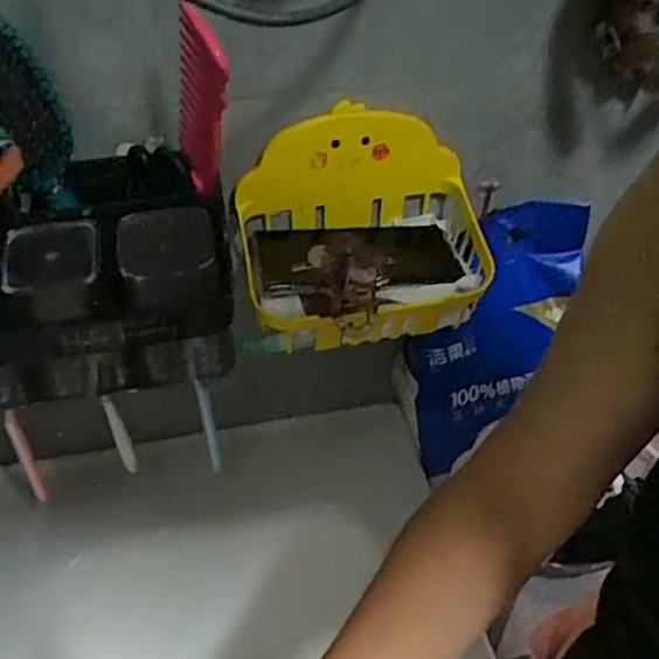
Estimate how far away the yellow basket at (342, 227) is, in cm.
54.7
